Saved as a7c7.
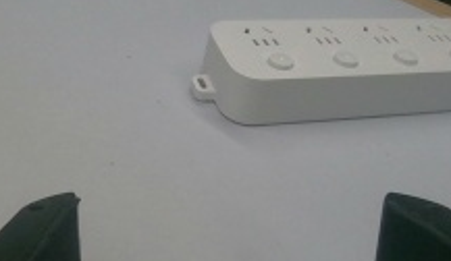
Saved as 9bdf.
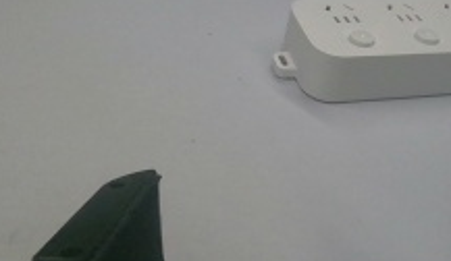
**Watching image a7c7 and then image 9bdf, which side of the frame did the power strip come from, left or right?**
left

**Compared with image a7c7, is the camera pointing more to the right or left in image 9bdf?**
left

